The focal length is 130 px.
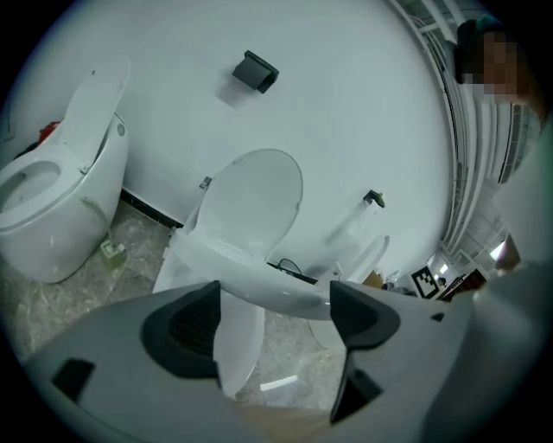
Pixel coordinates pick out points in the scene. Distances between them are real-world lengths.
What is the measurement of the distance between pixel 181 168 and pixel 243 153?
360 mm

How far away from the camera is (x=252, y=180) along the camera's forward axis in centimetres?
43.9

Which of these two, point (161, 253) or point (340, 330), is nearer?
point (340, 330)

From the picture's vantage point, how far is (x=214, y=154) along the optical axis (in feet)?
1.966

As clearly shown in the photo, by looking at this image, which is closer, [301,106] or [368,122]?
[301,106]

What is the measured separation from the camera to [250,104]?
0.494 m

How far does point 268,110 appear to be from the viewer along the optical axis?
1.718 feet

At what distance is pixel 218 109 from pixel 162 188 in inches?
21.60

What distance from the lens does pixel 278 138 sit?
607 millimetres

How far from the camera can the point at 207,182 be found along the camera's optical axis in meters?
0.423

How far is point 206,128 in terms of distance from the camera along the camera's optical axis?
521mm

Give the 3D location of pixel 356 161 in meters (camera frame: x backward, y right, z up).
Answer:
(-0.729, 0.519, 0.390)

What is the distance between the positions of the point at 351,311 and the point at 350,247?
135.5 centimetres

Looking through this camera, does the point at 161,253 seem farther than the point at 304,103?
Yes

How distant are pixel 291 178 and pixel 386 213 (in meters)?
1.153

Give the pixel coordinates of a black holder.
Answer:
(257,71)

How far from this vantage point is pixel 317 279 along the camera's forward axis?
142.4 cm

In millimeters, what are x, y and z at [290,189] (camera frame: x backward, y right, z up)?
(-488, 54, 123)
